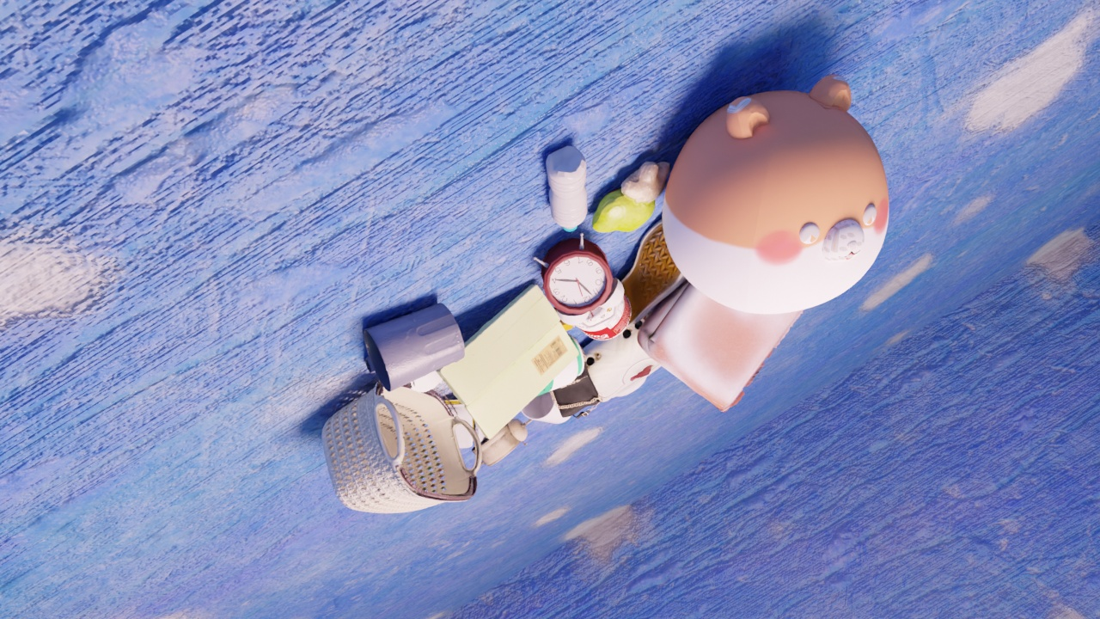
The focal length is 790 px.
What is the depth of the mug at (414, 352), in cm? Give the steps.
Opposite edges: (368, 363), (460, 329)
Real span ≈ 12.6 cm
Span in the image = √((460 − 368)² + (363 − 329)²) = 98 px
Depth = focal length × real span ÷ span in the image = 790 × 12.6 ÷ 98 = 101.6 cm
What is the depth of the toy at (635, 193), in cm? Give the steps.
Opposite edges: (593, 229), (670, 165)
Real span ≈ 12.7 cm
Span in the image = √((670 − 593)² + (229 − 165)²) = 100 px
Depth = focal length × real span ÷ span in the image = 790 × 12.7 ÷ 100 = 100.3 cm
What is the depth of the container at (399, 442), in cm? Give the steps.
Opposite edges: (328, 470), (476, 470)
Real span ≈ 21.6 cm
Span in the image = 476 − 328 = 148 px
Depth = focal length × real span ÷ span in the image = 790 × 21.6 ÷ 148 = 115.3 cm
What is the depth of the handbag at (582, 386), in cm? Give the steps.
Opposite edges: (554, 401), (594, 361)
Real span ≈ 9.6 cm
Span in the image = √((594 − 554)² + (401 − 361)²) = 57 px
Depth = focal length × real span ÷ span in the image = 790 × 9.6 ÷ 57 = 133.1 cm
